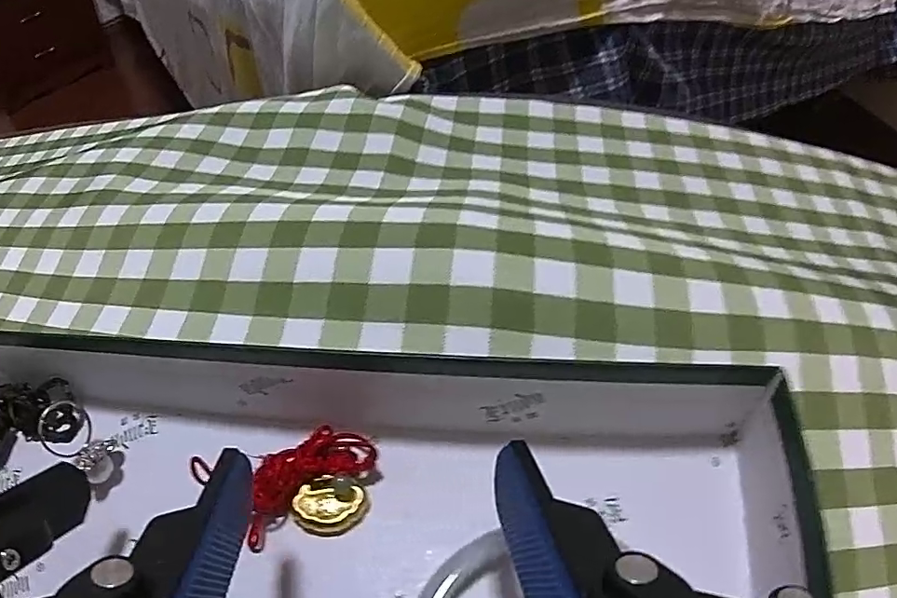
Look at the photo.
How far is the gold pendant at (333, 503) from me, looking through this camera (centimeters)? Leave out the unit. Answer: 15
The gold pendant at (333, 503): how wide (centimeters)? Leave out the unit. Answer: 2
